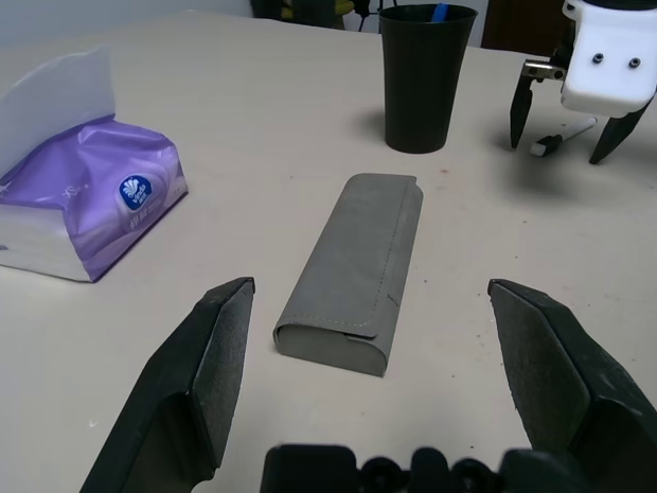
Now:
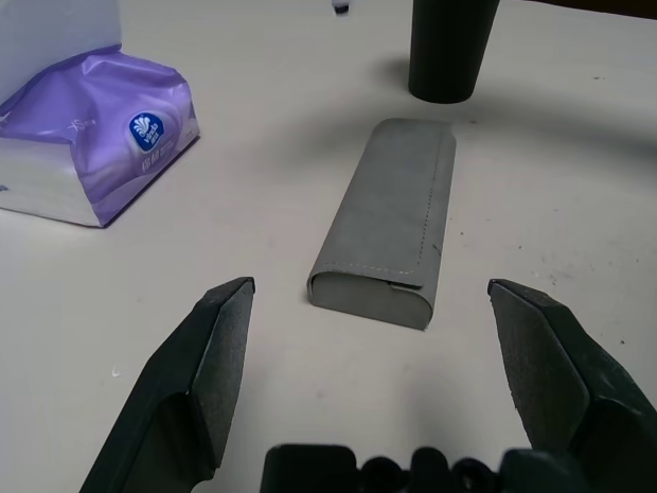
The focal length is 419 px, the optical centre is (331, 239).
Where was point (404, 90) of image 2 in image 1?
[381, 142]
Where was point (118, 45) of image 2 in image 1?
[111, 114]
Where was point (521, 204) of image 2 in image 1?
[482, 251]
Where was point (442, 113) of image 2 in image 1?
[415, 164]
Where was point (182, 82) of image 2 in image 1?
[170, 145]
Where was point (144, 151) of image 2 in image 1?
[132, 210]
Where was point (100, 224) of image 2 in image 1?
[90, 279]
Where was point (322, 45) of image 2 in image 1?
[308, 99]
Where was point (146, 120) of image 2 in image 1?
[135, 182]
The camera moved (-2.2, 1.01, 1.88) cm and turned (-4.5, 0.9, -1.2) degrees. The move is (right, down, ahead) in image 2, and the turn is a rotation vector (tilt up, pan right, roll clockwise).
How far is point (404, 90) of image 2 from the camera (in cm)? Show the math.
Same point in image 1: (381, 142)
Lens distortion: small
With the camera's turn undone = (381, 142) rotated by (4.5, -0.9, 1.2) degrees = (378, 108)
Shift in x = 378 - 404 = -26 px
Pixels from centre = 378 - 331 = 47 px
Depth = (focal length * move right - pixels from centre * move ahead) / shift = (419 * (-2.2) - 47 * 1.88) / (-26) = (-921.8 - 88.36) / (-26) = -1010.16 / (-26) = 38.9 cm
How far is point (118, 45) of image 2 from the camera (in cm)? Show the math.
Same point in image 1: (111, 114)
Lens distortion: small
With the camera's turn undone = (111, 114) rotated by (4.5, -0.9, 1.2) degrees = (99, 71)
Shift in y = 71 - 45 = 26 px
Pixels from centre = 71 - 239 = -168 px
Depth = (focal length * move down - pixels from centre * move ahead) / shift = (419 * 1.01 - (-168) * 1.88) / 26 = (423.19 - (-315.84)) / 26 = 739.03 / 26 = 28.4 cm
